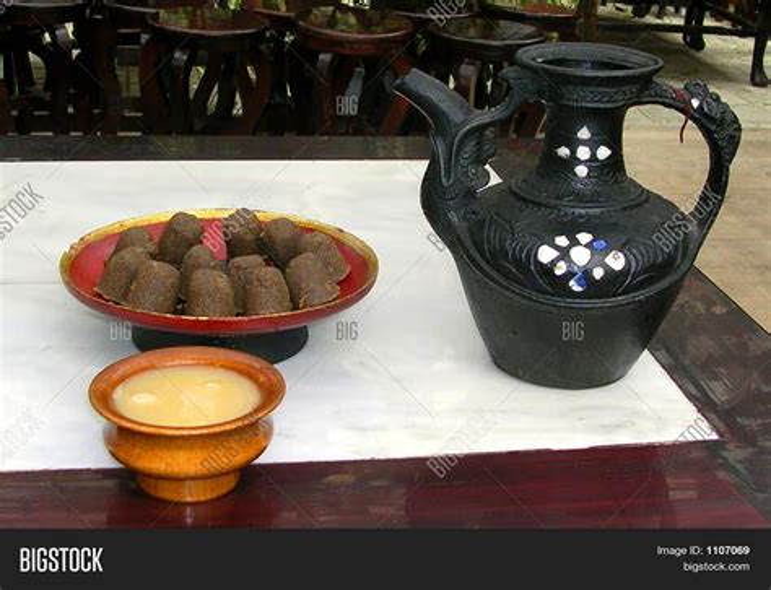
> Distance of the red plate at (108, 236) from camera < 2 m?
yes
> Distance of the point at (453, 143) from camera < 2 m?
yes
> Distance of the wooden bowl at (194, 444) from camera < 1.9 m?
yes
